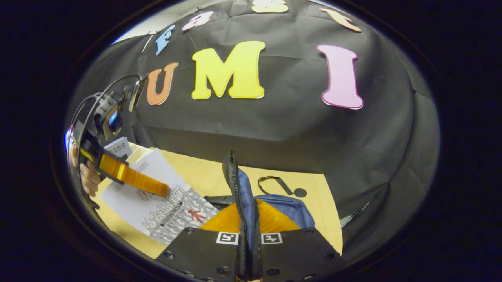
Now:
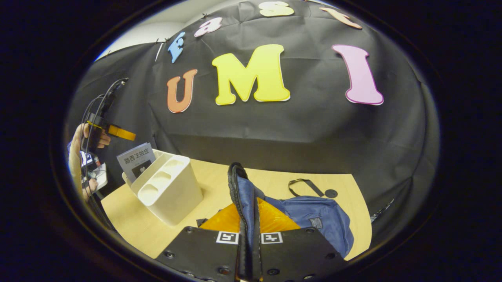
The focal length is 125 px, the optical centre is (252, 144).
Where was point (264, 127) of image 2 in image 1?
[236, 124]
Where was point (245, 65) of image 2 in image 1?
[223, 61]
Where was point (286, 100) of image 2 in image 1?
[259, 98]
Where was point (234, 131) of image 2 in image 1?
[207, 126]
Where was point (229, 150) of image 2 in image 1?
[202, 145]
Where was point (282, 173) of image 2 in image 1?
[253, 169]
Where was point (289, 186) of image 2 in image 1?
[259, 183]
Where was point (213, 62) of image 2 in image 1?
[193, 57]
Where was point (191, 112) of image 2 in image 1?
[168, 105]
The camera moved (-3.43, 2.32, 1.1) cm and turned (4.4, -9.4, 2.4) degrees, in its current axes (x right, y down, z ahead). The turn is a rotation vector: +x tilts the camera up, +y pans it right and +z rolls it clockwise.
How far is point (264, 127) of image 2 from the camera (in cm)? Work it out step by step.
Match in image 1: (236, 124)
Lens distortion: small
With the camera's turn undone = (236, 124) rotated by (-4.4, 9.4, -2.4) degrees = (256, 134)
Disparity in x = 256 - 264 = -8 px, too small to triangulate
Estimated depth ~ 50.1 cm
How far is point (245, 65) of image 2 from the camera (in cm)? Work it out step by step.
Match in image 1: (223, 61)
Lens distortion: too large to triangulate
Estimated depth ~ 44.0 cm
